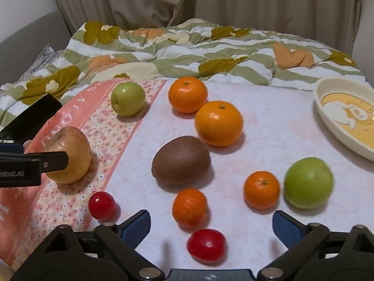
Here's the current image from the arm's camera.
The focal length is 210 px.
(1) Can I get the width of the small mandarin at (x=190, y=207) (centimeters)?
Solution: Maybe 3 centimeters.
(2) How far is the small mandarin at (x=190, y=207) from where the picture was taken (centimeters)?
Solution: Close to 18 centimeters.
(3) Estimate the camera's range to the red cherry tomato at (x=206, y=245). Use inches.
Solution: Its depth is about 6 inches.
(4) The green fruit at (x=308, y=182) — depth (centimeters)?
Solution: Somewhere near 18 centimeters.
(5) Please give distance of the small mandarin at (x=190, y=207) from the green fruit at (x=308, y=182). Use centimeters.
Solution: I get 11 centimeters.
